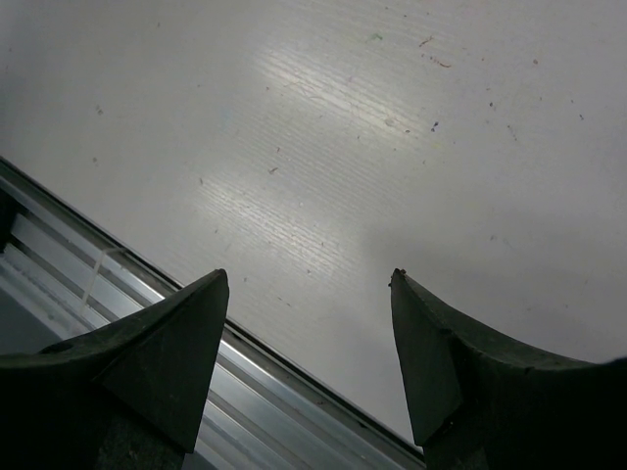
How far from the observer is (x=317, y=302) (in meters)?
0.259

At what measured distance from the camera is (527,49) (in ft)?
0.703

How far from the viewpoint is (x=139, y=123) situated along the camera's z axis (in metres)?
0.298

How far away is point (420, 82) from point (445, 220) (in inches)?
3.35

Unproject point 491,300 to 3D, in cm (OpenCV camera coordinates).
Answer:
(10.0, 3.9, 22.5)

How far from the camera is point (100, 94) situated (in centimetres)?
30.9

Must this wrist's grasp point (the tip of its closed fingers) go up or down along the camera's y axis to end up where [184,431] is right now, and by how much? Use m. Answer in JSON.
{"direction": "down", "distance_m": 0.036}

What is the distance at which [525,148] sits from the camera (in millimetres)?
217

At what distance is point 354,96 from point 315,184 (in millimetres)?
61

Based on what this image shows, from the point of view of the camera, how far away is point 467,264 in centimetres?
22.9

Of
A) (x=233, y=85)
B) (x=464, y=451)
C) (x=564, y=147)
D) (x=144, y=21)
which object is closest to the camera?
(x=464, y=451)

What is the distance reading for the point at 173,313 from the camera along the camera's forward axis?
0.099 metres

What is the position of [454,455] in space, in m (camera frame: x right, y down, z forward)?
(0.028, 0.046, 0.079)

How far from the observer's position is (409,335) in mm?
113

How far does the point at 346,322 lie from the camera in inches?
9.97

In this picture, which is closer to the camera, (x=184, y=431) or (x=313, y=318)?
(x=184, y=431)

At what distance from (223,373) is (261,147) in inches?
6.52

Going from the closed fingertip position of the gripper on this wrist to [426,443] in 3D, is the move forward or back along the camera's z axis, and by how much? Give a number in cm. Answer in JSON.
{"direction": "back", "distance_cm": 5.4}

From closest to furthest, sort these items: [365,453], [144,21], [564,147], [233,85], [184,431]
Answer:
[184,431], [564,147], [365,453], [233,85], [144,21]

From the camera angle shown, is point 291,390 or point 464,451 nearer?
point 464,451

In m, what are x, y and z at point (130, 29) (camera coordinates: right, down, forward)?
(-0.148, -0.158, 0.297)

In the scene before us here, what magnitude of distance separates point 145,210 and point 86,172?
0.221 ft

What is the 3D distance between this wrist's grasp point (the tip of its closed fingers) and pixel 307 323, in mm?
121

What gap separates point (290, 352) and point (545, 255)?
0.561 feet

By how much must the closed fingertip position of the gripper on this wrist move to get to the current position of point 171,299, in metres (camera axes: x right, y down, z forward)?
(-0.038, 0.001, -0.039)

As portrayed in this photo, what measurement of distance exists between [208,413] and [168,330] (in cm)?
23.0

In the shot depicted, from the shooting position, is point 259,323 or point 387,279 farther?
point 259,323
